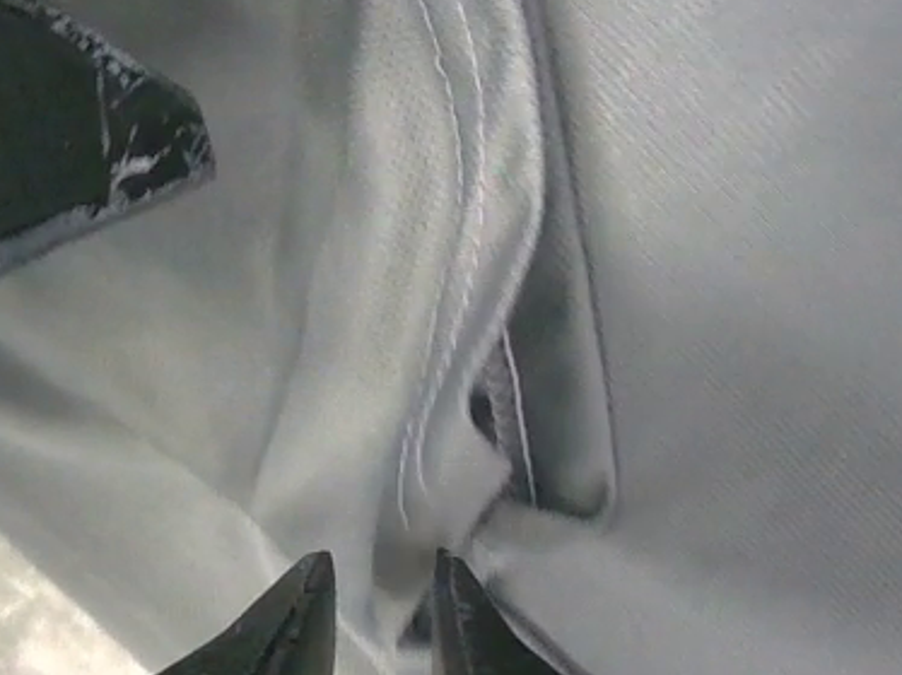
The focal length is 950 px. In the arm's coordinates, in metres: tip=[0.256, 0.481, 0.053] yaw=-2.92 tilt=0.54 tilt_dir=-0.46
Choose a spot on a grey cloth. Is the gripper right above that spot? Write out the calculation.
Grey cloth: at (811, 148)
Going straight down, the gripper lands at: (451, 489)
Offset right in the picture ≈ 0.048 m
Offset up in the picture ≈ 0.064 m
Picture right, in the arm's axes = (cos(yaw), sin(yaw)) = (cos(-2.92), sin(-2.92)) = (-0.976, -0.220)
Picture up, in the arm's axes = (-sin(yaw), cos(yaw)) = (0.220, -0.976)
Move = offset right * picture right + offset up * picture up = 0.048 * (-0.976, -0.220) + 0.064 * (0.220, -0.976) = (-0.033, -0.073) m
Goal = tip + move = (0.256, 0.481) + (-0.033, -0.073) = (0.223, 0.408) m
Distance to move = sqrt((-0.033)^2 + (-0.073)^2) = 0.080 m
Lined up (within 0.02 m)? 0.080 >= 0.02, so no
